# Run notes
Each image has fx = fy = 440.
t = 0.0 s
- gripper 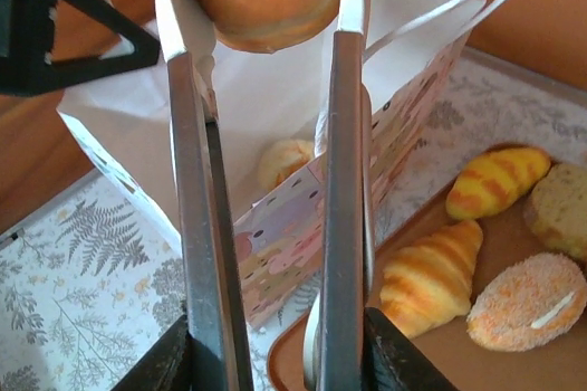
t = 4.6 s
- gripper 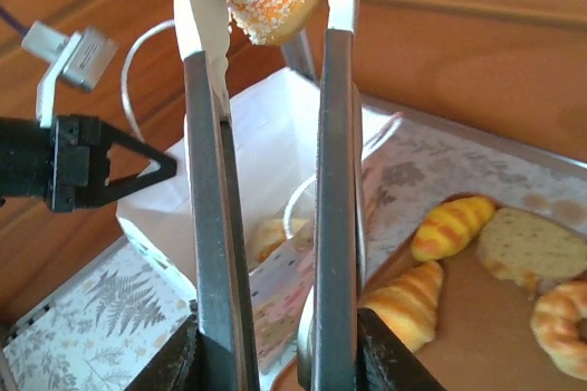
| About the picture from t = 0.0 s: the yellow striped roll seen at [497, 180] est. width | 6.0 centimeters |
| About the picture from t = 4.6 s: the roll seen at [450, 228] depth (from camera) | 52.6 centimeters |
